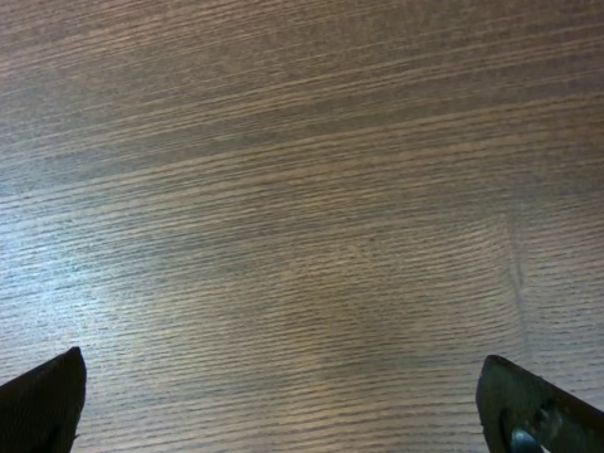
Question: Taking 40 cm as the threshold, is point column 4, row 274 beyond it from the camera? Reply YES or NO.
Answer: NO.

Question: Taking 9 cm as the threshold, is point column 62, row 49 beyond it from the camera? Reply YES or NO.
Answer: YES.

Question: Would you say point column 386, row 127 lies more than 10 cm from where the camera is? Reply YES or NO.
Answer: YES.

